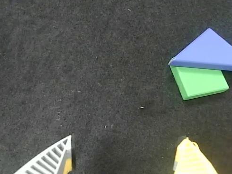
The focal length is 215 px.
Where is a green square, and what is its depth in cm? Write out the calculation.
Location: (200, 81)
Edges: (176, 83), (222, 73)
Span in pixels = √((222 - 176)² + (83 - 73)²) = 47 px
Physical span ≈ 3.6 cm
Distance from the camera = focal length × physical span / span in pixels = 215 × 3.6 / 47 = 16.5 cm
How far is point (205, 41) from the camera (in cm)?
16.8
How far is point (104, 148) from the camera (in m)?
0.159
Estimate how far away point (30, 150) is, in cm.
15.7
